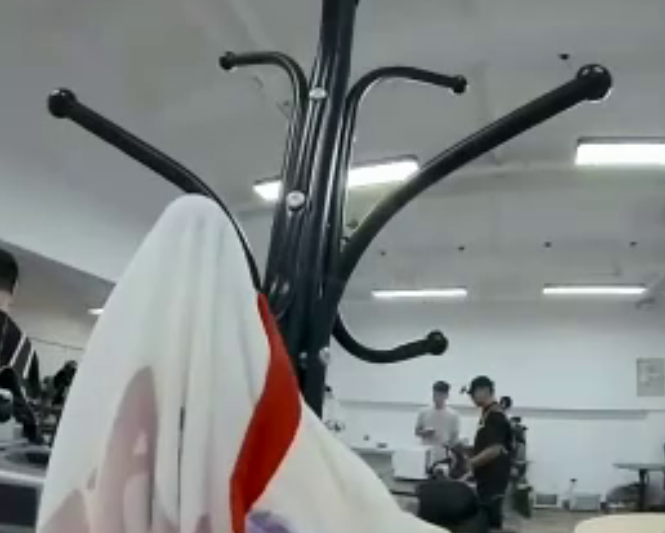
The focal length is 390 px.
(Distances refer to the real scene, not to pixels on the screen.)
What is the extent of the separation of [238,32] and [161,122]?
3.811 feet

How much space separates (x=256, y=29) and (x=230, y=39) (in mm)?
202

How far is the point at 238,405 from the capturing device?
0.423ft

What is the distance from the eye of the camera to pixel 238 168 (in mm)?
3914

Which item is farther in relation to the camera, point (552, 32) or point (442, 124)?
point (442, 124)

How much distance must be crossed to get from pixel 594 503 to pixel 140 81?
683.0 cm

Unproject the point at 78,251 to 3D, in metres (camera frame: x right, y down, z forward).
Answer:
(-1.938, -0.183, 2.827)

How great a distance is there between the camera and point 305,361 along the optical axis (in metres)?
0.24

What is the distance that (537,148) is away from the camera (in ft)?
10.27

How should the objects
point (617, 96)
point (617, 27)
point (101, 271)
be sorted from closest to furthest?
point (617, 27), point (617, 96), point (101, 271)

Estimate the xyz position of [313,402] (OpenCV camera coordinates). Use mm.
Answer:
(-13, 84, 233)

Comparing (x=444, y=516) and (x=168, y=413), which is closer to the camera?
(x=168, y=413)

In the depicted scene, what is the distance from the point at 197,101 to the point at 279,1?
43.15 inches

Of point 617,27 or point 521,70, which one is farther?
point 521,70

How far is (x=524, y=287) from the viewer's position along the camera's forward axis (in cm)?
470.2

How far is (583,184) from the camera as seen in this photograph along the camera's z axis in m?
3.18

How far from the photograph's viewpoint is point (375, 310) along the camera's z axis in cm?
584.0

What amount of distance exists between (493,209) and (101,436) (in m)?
4.38

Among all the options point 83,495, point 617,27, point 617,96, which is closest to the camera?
point 83,495

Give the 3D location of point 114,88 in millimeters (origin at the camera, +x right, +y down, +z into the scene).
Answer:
(-1732, -1463, 2971)

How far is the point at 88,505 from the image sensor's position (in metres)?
0.10

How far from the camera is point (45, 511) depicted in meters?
0.09

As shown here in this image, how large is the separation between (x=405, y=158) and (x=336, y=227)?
233.8 centimetres
